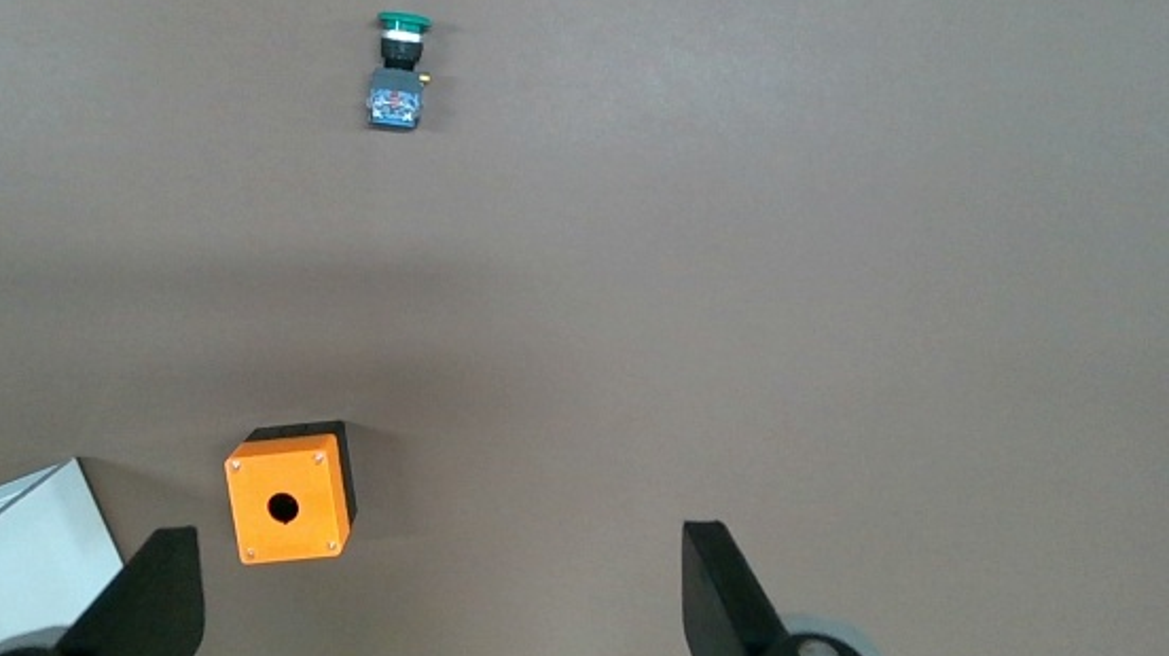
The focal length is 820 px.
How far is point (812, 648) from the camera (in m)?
0.103
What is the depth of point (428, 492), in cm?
63.1
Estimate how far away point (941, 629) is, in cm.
63.8
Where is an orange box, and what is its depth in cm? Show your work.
Pixel: (291, 489)
Opposite edges: (284, 426), (297, 558)
Size in pixels = sqrt((297 - 284)^2 + (558 - 426)^2) = 133 px
Physical size: about 9.5 cm
Distance from the camera = focal length * physical size / size in pixels = 820 * 9.5 / 133 = 58.6 cm
